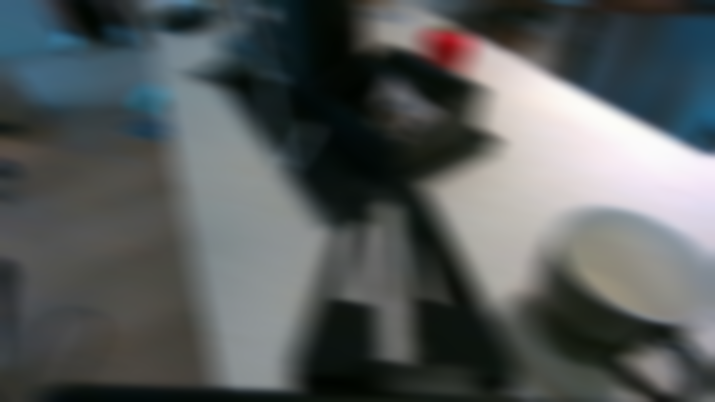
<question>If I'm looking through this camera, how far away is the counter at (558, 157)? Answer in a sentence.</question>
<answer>The distance from the camera to the counter at (558, 157) is 450mm.</answer>
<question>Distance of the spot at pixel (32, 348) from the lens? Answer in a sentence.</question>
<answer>Measured from the camera, the spot at pixel (32, 348) is 1162mm away.</answer>
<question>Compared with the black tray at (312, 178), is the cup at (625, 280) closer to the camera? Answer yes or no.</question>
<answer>yes</answer>
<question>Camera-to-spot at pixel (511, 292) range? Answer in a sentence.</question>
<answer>Relative to the camera, the spot at pixel (511, 292) sits at a depth of 320mm.</answer>
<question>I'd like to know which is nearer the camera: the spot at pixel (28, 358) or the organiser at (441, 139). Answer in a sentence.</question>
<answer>Of the organiser at (441, 139) and the spot at pixel (28, 358), the one nearer the lens is the organiser at (441, 139).</answer>
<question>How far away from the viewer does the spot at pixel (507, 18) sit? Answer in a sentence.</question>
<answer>From the viewpoint of this photo, the spot at pixel (507, 18) is 1218mm away.</answer>
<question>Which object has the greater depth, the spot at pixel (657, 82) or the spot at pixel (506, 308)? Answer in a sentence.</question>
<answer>Of the two, the spot at pixel (657, 82) and the spot at pixel (506, 308), the farther is the spot at pixel (657, 82).</answer>
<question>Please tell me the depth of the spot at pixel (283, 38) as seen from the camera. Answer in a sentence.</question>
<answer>Measured from the camera, the spot at pixel (283, 38) is 460mm away.</answer>
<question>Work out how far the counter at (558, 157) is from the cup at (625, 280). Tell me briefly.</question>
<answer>Straight-line distance, the counter at (558, 157) to the cup at (625, 280): 218mm.</answer>
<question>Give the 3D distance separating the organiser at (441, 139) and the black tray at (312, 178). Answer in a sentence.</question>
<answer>A string stretched from the organiser at (441, 139) to the black tray at (312, 178) would measure 154mm.</answer>
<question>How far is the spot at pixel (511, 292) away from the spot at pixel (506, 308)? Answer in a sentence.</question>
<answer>From the spot at pixel (511, 292) to the spot at pixel (506, 308) it is 18mm.</answer>
